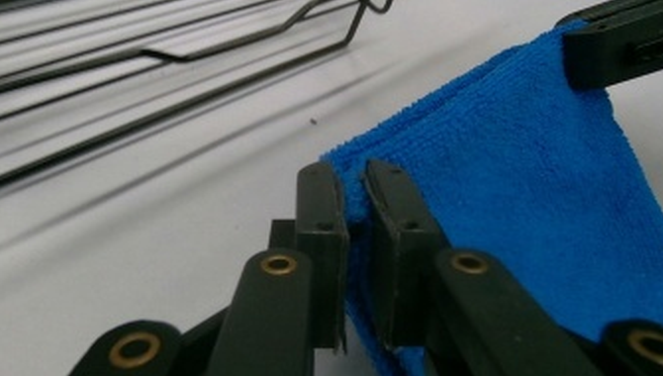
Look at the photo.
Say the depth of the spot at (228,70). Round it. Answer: 22 cm
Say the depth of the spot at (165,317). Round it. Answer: 15 cm
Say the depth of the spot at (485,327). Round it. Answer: 5 cm
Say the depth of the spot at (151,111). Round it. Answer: 19 cm
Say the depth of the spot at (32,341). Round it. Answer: 13 cm
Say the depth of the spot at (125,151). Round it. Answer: 18 cm
